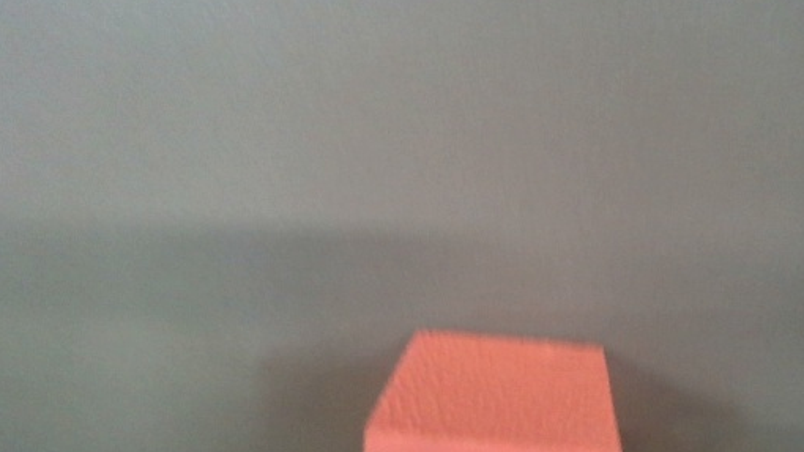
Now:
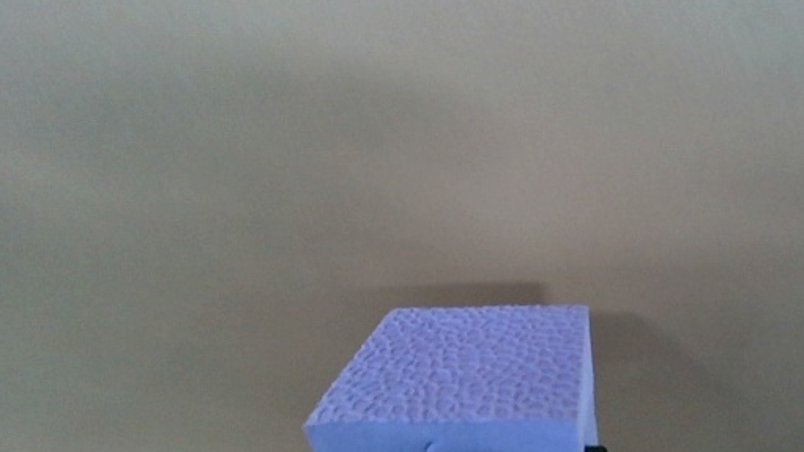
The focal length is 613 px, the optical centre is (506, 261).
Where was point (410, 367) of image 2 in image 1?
moved
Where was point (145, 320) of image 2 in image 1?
[100, 45]
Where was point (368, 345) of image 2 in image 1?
moved
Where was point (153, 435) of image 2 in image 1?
[144, 197]
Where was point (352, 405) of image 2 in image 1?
moved
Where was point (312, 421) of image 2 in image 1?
moved
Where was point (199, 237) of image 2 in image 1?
out of view
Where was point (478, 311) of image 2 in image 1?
moved
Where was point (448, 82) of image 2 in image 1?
out of view
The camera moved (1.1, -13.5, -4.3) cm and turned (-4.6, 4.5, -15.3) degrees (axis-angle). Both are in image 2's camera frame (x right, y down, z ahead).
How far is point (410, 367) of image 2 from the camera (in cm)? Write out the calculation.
In image 1: it moved, so can't triangulate
Depth by eye ~ 14.5 cm
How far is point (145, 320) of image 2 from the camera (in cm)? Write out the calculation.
In image 1: (100, 45)
Lens distortion: small
Without the rotation = (100, 45) rotated by (4.6, -4.5, 15.3) degrees = (96, -143)
Shift in y = -143 - 320 = -463 px
Pixels from centre = -143 - 261 = -404 px
Depth = (focal length * move down - pixels from centre * move ahead) / shift = (613 * (-13.5) - (-404) * (-4.3)) / (-463) = (-8275.5 - 1737.2) / (-463) = -10012.7 / (-463) = 21.6 cm
